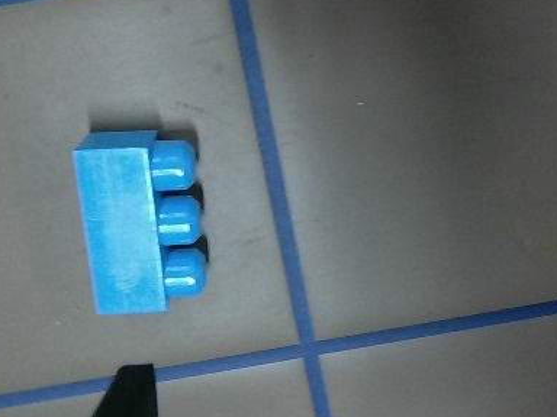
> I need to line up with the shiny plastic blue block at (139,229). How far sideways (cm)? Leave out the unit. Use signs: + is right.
-10
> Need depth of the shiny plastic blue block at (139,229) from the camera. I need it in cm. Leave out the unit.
35
